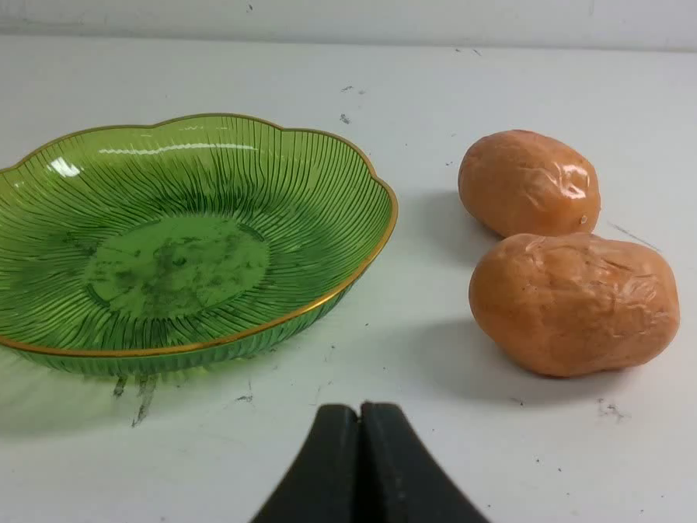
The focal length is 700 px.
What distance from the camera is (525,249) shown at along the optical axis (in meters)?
0.313

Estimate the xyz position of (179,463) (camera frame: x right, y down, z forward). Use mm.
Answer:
(-69, 83, 287)

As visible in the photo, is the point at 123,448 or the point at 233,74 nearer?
the point at 123,448

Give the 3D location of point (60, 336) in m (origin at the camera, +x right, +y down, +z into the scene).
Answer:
(-0.142, 0.037, 0.345)

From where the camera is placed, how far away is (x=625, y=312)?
0.298 m

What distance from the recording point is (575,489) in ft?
0.902

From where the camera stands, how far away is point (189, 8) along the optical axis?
747 millimetres

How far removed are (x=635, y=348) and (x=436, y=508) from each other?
252mm

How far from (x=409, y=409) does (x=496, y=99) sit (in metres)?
0.377

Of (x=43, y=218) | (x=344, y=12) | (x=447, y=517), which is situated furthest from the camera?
(x=344, y=12)

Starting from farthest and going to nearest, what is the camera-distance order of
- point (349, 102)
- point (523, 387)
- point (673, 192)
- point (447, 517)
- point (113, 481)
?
1. point (349, 102)
2. point (673, 192)
3. point (523, 387)
4. point (113, 481)
5. point (447, 517)

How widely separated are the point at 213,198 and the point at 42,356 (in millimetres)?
187

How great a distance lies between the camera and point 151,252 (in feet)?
1.358

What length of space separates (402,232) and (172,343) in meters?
0.161

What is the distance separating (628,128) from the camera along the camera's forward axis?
0.557 metres

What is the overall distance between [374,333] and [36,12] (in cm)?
62.3

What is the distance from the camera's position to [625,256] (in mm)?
311

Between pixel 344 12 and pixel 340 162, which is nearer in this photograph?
pixel 340 162

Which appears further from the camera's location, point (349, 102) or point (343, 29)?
point (343, 29)

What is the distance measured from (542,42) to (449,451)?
0.545m

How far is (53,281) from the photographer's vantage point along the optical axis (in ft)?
1.261

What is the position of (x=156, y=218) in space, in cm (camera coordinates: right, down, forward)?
(-12.2, -2.7, 44.5)

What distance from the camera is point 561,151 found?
0.401 metres
